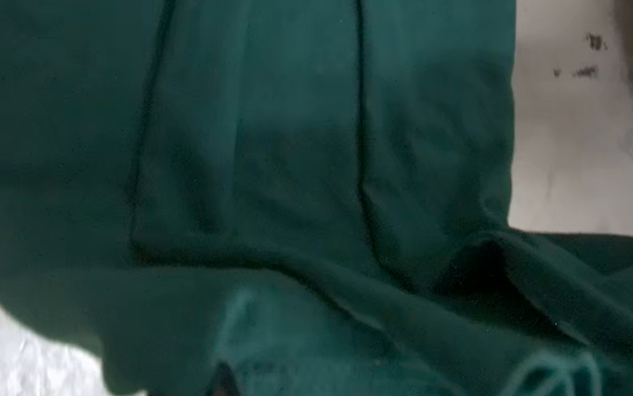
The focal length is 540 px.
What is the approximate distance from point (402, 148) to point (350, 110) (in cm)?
3.3

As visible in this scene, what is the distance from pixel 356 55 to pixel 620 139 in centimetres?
22.2

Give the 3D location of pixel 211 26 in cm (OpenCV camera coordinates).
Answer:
(-3.8, -5.8, 18.7)

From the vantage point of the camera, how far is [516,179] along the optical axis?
328 millimetres

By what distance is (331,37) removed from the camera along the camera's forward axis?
0.228 metres

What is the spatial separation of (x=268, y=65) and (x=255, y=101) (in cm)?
1.5

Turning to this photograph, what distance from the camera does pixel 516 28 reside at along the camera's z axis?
0.985ft

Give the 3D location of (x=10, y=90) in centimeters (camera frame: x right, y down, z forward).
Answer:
(-9.8, -3.1, 15.7)

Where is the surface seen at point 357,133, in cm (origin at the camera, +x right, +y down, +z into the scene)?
(1.6, -2.7, 24.6)

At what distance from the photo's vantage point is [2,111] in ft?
0.514

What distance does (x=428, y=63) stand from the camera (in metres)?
0.264

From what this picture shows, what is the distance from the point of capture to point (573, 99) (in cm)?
35.0

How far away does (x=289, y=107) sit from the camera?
0.221 metres

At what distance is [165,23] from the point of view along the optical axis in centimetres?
18.1

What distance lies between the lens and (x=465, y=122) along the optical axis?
0.928 feet

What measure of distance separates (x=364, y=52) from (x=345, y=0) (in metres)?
0.022
